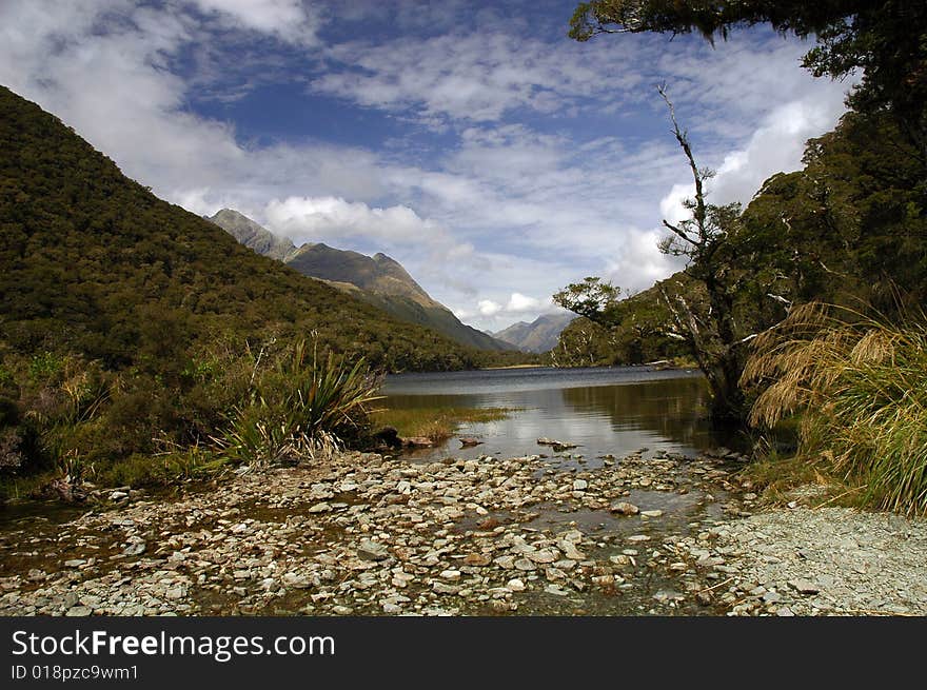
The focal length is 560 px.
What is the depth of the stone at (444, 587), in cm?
619.1
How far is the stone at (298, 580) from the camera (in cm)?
658.6
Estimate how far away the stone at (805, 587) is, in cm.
556.2
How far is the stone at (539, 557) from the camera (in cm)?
713.3
